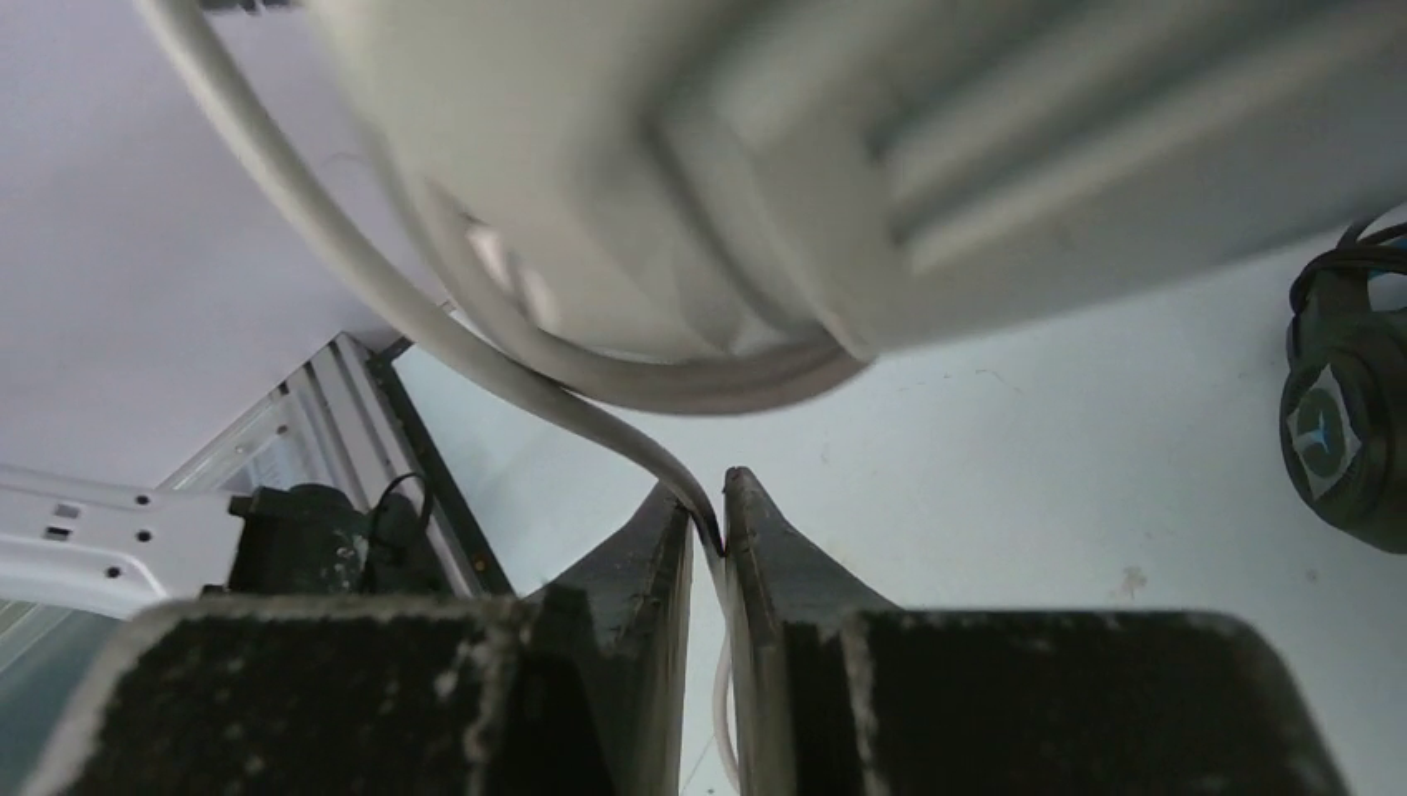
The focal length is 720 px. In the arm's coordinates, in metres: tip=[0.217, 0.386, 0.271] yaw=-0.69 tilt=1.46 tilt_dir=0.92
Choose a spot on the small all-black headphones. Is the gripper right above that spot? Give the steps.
Small all-black headphones: pixel (1346, 340)
Going straight down, the gripper lands at: (903, 694)
Error right in the picture: about 0.206 m
Error up in the picture: about 0.108 m
Picture right, in the arm's axes = (cos(yaw), sin(yaw)) = (cos(-0.69), sin(-0.69)) = (0.771, -0.637)
Picture up, in the arm's axes = (-sin(yaw), cos(yaw)) = (0.637, 0.771)
Move = error right * picture right + error up * picture up = 0.206 * (0.771, -0.637) + 0.108 * (0.637, 0.771) = (0.228, -0.048) m
New position = tip + move = (0.217, 0.386) + (0.228, -0.048) = (0.445, 0.338) m
Distance to move = sqrt(0.228^2 + (-0.048)^2) = 0.233 m
Lined up (within 0.02 m)? 0.233 >= 0.02, so no
